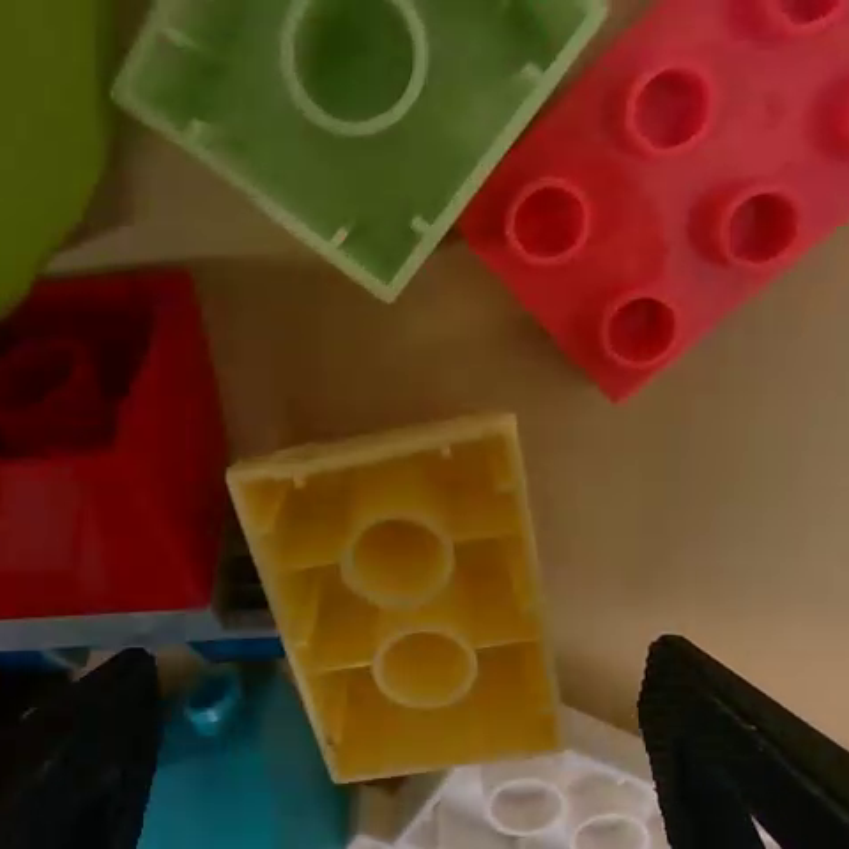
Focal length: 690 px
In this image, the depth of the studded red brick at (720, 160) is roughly 3.0in.
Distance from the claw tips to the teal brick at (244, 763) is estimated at 1.1in.
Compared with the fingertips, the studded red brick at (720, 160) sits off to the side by 1.4in to the right.
